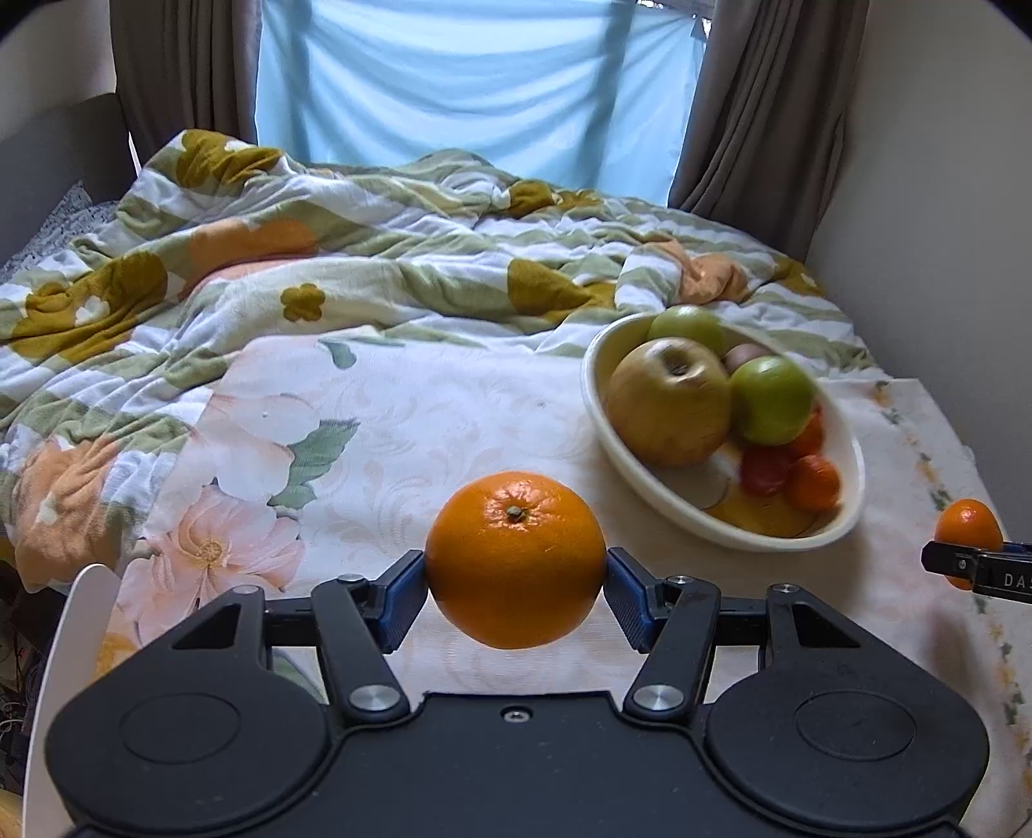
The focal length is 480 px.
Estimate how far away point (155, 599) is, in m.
0.173
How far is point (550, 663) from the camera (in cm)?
19.1
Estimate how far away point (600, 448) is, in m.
0.276
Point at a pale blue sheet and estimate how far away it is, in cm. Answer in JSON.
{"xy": [575, 94], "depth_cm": 111.2}
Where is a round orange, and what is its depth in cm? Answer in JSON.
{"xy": [514, 548], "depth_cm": 12.3}
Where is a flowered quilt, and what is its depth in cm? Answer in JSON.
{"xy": [231, 242], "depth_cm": 64.3}
